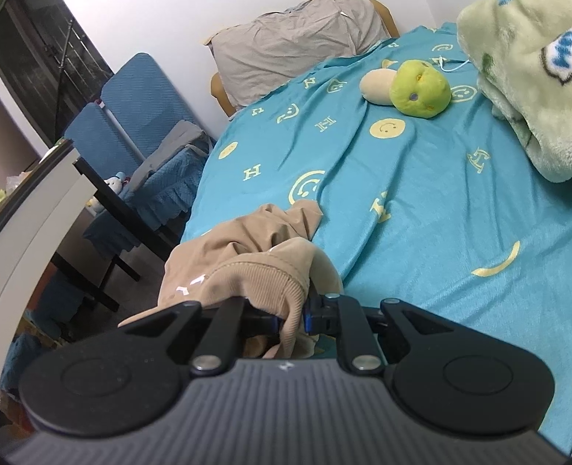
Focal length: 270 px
Find the real distance, not the image one, between the spot at pixel column 88, row 144 and the spot at pixel column 59, row 151.
86.9 centimeters
Guess how far the spot at pixel column 88, row 144 is from the lens.
125.2 centimeters
How much distance lies between the spot at pixel column 263, row 70 and the spot at pixel column 207, row 113, point to point?
48.6 centimeters
Determine whether the spot at pixel column 165, row 341 is located at a distance greater than 10 centimeters from the camera.
no
What's farther from the viewpoint: the spot at pixel column 263, row 70 or the spot at pixel column 393, row 60?
the spot at pixel column 263, row 70
How much extra depth does the spot at pixel column 207, row 113 have over the spot at pixel column 59, row 151?
69.0 centimeters
I want to know how far the spot at pixel column 438, row 10 is from the camera.
79.1 centimeters
